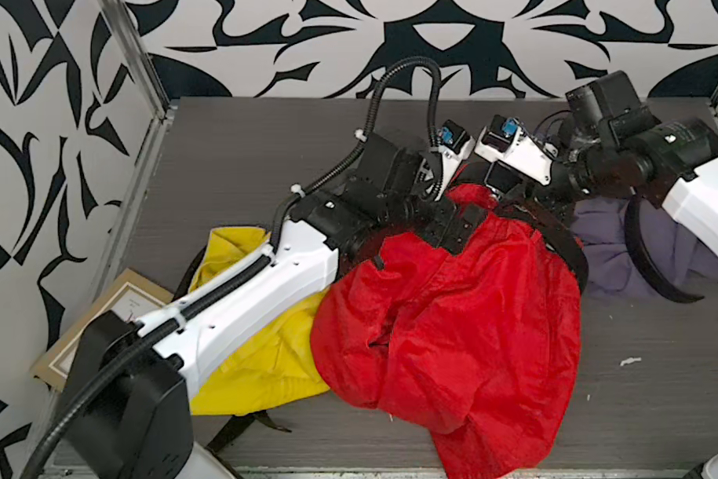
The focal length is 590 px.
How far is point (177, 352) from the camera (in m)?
0.444
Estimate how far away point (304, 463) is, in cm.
81.1
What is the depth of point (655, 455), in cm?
81.5
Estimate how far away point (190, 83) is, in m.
1.227
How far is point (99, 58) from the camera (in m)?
1.058
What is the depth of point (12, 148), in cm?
83.0
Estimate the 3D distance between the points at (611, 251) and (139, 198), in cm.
86.1
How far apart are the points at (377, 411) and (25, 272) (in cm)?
56.4
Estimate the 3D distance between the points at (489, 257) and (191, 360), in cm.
42.7
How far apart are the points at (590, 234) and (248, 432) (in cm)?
59.4
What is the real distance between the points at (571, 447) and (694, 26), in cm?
79.1
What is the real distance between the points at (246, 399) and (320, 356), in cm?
12.2
